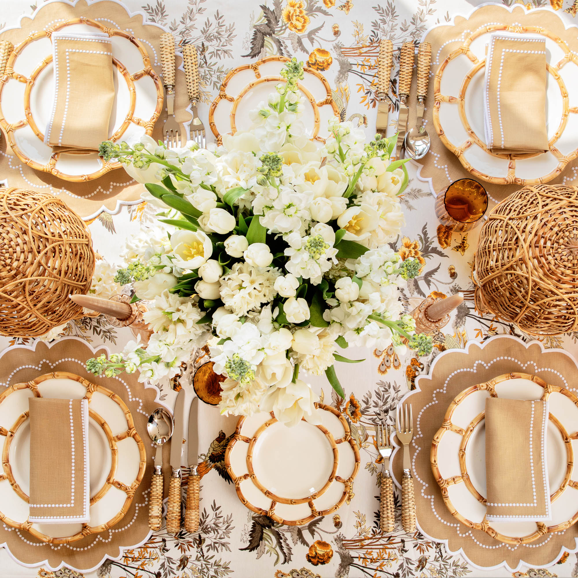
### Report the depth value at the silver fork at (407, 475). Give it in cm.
I'd say 90.9 cm.

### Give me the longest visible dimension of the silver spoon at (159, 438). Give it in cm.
20.3 cm end to end.

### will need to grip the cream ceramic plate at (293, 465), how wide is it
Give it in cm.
I'd put it at 21.5 cm.

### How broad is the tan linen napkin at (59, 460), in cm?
The tan linen napkin at (59, 460): about 9.1 cm.

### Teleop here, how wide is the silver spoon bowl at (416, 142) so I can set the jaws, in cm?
Approximately 4.1 cm.

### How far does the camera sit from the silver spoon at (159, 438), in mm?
Depth: 923 mm.

